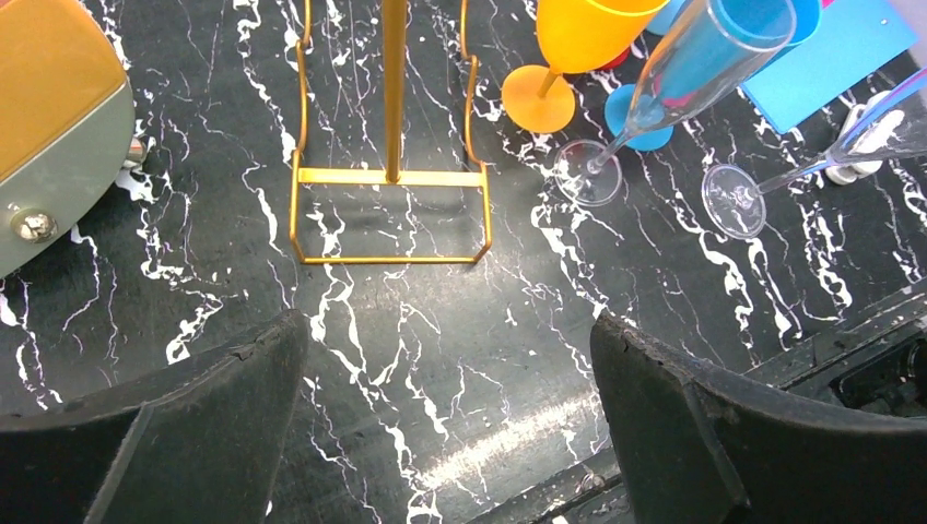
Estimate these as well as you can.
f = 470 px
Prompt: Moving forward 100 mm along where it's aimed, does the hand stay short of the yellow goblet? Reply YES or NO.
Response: YES

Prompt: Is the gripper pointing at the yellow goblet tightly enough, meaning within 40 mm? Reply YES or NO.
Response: NO

